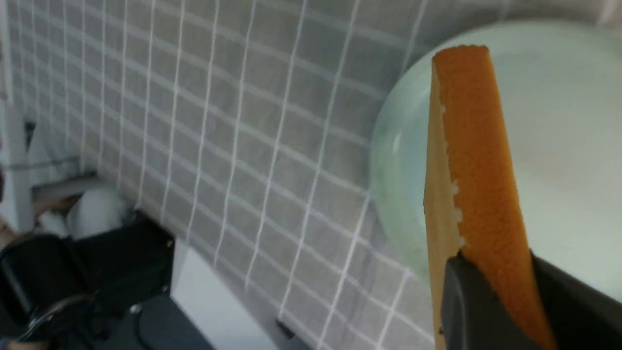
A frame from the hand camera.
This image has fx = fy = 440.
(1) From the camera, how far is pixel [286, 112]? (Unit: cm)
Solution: 37.0 centimetres.
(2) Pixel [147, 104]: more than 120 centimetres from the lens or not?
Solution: No.
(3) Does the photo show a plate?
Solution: Yes.
